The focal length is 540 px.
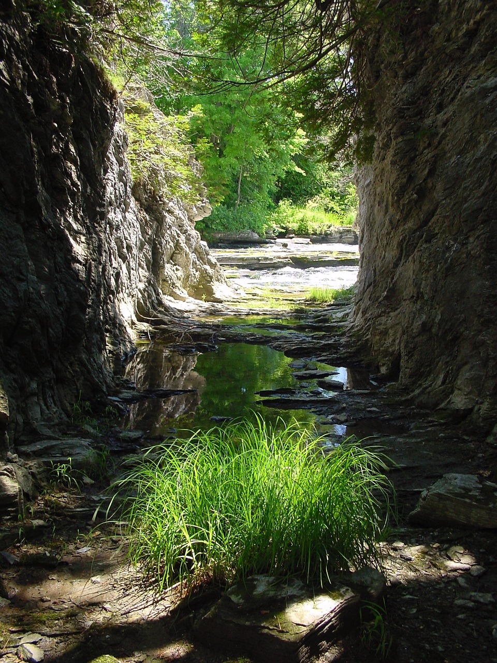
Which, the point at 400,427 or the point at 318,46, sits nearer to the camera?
the point at 400,427

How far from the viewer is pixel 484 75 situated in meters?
5.61

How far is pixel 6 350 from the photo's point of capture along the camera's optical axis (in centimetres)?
458

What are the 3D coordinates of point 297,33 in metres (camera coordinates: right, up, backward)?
(0.64, 3.84, -6.97)

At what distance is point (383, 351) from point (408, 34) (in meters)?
4.30

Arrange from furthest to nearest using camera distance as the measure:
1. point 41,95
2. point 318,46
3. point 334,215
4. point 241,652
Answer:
point 334,215
point 318,46
point 41,95
point 241,652

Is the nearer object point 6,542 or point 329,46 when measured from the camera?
point 6,542

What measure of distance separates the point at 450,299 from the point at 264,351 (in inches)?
181

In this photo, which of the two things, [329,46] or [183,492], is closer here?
[183,492]

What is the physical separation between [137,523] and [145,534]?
14.8 inches

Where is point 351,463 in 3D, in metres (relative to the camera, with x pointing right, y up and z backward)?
(0.65, -0.83, -3.38)

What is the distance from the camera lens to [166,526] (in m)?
2.99

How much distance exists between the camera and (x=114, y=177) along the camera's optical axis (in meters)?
9.66

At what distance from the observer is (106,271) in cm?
798

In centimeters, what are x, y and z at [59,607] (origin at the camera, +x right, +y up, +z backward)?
(-100, -146, -285)

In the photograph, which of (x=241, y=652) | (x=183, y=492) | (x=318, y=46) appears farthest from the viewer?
(x=318, y=46)

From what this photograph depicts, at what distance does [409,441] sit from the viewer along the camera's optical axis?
5340 mm

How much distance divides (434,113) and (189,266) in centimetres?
957

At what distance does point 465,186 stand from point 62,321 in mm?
4551

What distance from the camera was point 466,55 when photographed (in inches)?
237

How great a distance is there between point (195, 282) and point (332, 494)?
13.2 meters

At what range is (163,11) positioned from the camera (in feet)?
27.9

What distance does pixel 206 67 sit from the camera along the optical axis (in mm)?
6680
